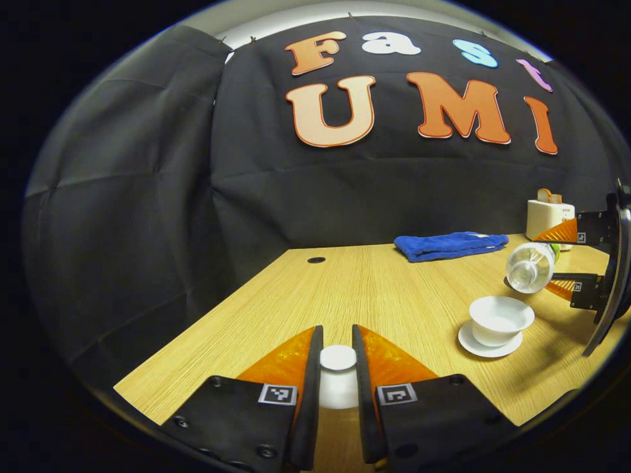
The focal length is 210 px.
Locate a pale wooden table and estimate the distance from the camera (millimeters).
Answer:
(374, 288), 398 millimeters

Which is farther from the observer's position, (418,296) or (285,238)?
(285,238)

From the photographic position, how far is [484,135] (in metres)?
0.45

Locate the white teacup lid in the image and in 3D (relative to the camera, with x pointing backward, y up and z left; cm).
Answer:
(338, 375), at (-8.6, -8.1, -1.0)

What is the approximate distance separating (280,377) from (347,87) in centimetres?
79.3

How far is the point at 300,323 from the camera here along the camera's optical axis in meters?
0.30

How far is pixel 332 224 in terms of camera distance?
27.04 inches

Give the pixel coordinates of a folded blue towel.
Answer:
(449, 245)

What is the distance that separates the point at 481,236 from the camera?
497mm

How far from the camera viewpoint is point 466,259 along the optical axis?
446mm

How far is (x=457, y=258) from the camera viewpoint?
0.47 meters

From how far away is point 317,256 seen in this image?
2.123ft

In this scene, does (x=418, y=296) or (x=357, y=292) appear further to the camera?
(x=357, y=292)

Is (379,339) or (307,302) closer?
(379,339)

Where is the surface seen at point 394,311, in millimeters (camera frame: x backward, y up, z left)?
(-302, -139, -126)

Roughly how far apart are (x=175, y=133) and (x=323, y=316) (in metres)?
0.67

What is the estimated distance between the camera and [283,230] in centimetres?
71.3

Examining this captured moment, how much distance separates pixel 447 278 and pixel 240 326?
16.46 inches

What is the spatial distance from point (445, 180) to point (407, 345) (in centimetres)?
57.9

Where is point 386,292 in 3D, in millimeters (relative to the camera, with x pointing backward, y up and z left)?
(-371, -122, -133)
